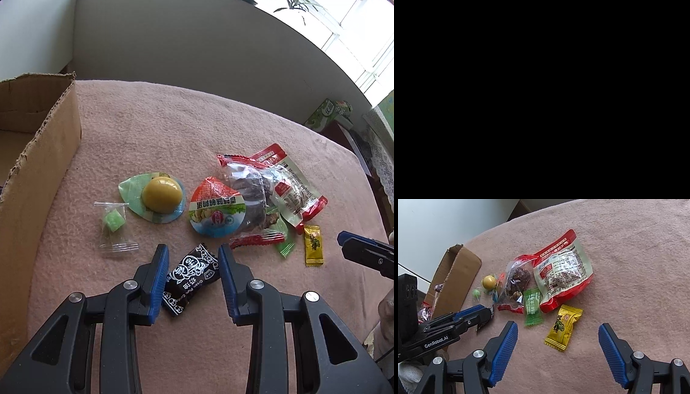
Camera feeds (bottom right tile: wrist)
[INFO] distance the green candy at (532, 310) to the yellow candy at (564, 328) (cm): 5
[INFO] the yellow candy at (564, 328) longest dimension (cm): 5
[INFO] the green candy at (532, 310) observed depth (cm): 18
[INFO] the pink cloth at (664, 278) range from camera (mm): 120
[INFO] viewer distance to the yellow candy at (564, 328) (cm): 14
